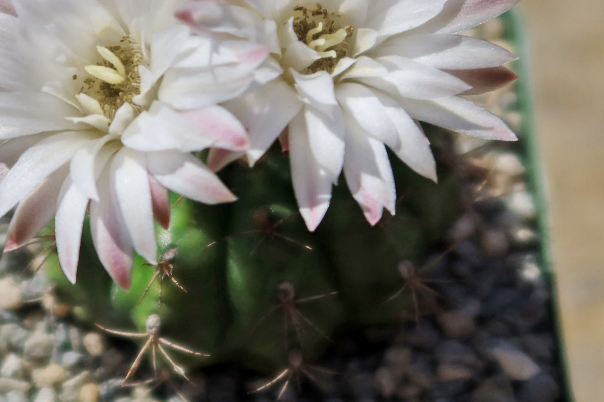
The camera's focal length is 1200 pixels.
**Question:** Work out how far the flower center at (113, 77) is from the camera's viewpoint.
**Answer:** 13.6 cm

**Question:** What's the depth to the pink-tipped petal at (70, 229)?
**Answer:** 12.7 cm

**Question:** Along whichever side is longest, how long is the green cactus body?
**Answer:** 4.8 cm

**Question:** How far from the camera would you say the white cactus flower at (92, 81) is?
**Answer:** 14.1 cm

